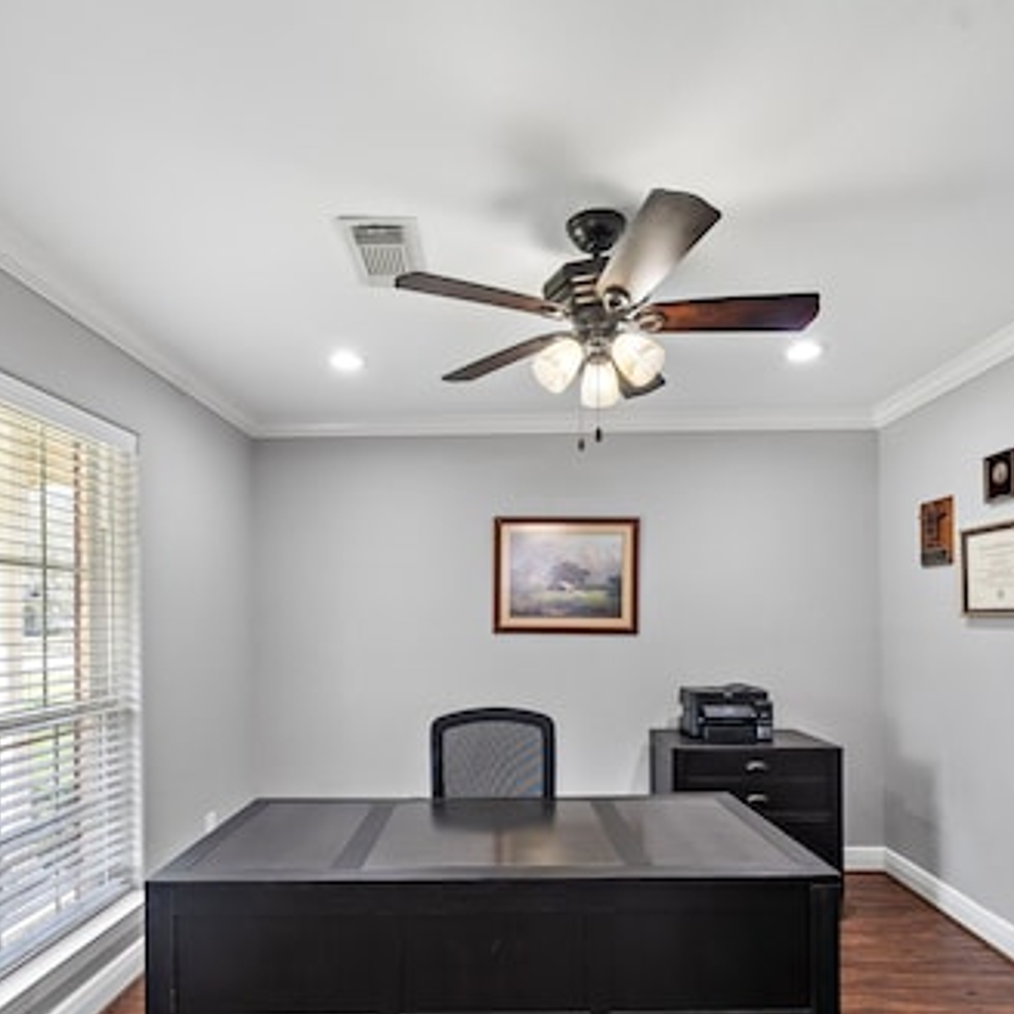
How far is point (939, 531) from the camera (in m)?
3.662
